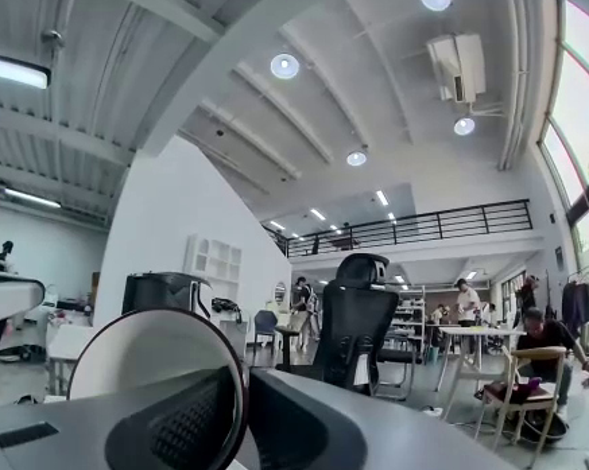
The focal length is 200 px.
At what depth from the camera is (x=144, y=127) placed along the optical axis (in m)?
1.77

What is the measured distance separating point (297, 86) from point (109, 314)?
21.581 ft

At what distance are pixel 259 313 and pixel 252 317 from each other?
0.594 feet

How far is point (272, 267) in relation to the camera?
191.01 inches

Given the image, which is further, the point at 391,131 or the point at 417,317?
the point at 391,131

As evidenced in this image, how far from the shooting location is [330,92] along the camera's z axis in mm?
5224

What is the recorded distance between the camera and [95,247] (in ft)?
10.41

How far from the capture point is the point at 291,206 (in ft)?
27.99

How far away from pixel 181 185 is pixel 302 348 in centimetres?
413.4

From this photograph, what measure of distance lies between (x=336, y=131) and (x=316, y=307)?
18.613 feet

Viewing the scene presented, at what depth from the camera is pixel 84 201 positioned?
106.37 inches

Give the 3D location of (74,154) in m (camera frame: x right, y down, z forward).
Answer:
(-3.010, -1.356, 1.825)

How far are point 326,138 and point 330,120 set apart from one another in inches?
29.44

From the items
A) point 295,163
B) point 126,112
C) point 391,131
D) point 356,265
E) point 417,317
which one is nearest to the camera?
point 356,265

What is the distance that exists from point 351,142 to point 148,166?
676.8 cm

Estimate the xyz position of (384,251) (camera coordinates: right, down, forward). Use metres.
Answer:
(2.690, 0.424, 6.058)

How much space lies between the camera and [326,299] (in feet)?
3.10

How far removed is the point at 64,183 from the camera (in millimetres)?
2180

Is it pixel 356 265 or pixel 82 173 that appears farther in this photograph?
pixel 82 173

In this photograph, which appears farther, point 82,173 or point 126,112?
point 82,173

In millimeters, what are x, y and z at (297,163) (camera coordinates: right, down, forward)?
(164, -2841, 8165)

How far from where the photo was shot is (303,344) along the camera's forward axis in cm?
421.0

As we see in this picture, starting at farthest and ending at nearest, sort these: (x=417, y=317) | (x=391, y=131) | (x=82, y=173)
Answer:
(x=391, y=131), (x=417, y=317), (x=82, y=173)
